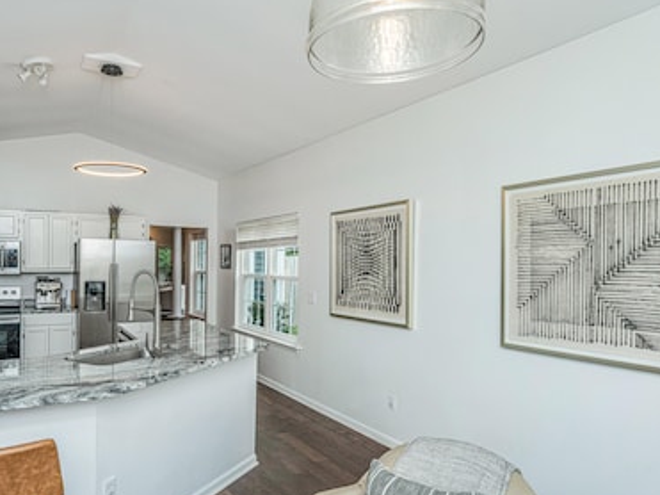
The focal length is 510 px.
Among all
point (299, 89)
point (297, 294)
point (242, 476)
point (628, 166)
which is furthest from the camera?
point (297, 294)

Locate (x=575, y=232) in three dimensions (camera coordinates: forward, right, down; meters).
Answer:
(3.03, 1.30, -0.06)

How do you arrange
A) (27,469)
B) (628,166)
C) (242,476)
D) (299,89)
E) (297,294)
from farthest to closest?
(297,294), (299,89), (242,476), (628,166), (27,469)

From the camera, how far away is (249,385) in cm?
359

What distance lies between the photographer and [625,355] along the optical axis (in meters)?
2.78

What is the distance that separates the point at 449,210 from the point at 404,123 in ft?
2.83

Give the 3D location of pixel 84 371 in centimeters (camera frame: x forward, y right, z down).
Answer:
(237, -125, 63)

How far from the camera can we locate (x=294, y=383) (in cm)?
553

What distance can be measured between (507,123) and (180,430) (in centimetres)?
274

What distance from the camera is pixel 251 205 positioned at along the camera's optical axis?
655 centimetres

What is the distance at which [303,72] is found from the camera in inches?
150

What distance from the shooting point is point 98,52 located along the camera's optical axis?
3.85 meters

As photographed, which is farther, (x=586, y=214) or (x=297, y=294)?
(x=297, y=294)

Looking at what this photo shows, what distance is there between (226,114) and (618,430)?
395cm

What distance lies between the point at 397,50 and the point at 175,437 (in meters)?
2.30

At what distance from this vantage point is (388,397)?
4207mm

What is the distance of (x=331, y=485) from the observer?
336cm

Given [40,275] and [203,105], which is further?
[40,275]

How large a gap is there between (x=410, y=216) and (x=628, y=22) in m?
1.69

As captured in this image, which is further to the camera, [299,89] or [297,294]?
[297,294]

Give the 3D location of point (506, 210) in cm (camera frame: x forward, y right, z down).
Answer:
(339, 105, -20)

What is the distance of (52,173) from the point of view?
6331 millimetres

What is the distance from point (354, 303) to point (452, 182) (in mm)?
1426
